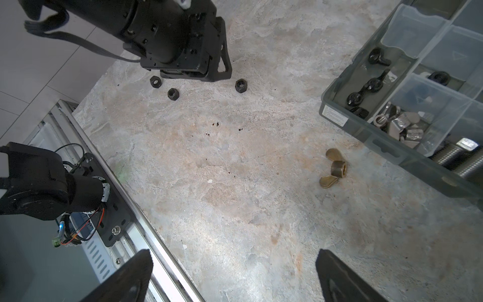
- If a cover slid in from the right edge of the image, would the black hex nut near (242, 85) be hidden after or before the brass wing nut near (332, 154)?
- After.
- Treating the image as a 2D array with row 0 at the bottom, is the black hex nut near (242, 85) in a lower-numbered row than the brass wing nut near (332, 154)?
- No.
- Suppose I flip the picture like a mirror. Where does the brass wing nut near (332, 154) land relative to the black hex nut near (242, 85): right or left?
- Left.
